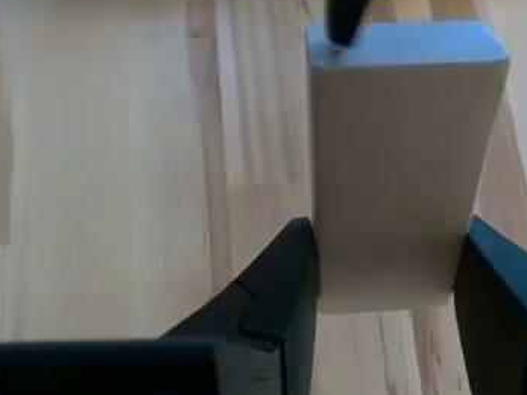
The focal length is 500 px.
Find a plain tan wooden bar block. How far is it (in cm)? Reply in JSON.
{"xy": [406, 90], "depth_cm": 7.8}
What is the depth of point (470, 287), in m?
0.087
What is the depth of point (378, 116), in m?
0.081
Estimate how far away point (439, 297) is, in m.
0.112
